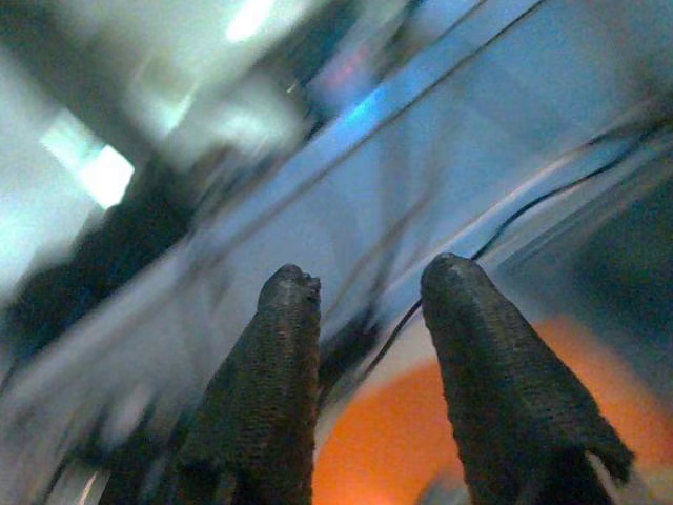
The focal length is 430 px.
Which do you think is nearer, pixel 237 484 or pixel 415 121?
pixel 237 484

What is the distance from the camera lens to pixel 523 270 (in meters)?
0.432

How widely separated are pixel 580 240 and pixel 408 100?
22.9 centimetres

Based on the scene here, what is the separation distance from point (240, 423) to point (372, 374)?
0.410m

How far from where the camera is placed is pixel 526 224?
0.502 meters

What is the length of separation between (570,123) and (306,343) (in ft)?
1.723

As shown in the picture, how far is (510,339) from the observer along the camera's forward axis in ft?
0.227

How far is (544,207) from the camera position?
505 millimetres

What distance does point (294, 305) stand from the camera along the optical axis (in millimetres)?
84

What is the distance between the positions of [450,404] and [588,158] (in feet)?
1.680

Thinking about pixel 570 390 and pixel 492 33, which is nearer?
pixel 570 390

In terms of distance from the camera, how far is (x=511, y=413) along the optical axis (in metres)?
0.061

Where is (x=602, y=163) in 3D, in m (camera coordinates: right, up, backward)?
(0.307, 0.105, -0.492)

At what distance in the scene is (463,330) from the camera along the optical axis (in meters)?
0.078

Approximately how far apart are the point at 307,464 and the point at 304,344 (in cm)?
2.0

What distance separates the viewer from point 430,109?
18.94 inches

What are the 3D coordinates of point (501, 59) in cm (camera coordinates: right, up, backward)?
(18.0, 21.6, -46.9)

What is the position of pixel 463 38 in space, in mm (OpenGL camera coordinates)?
(132, 229, -450)

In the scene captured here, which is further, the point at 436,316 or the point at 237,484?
the point at 436,316

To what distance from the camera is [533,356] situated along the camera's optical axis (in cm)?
6.6

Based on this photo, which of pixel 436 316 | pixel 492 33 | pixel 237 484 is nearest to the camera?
pixel 237 484

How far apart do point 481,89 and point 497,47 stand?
0.153ft

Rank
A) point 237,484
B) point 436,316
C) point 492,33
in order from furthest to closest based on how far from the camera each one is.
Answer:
1. point 492,33
2. point 436,316
3. point 237,484
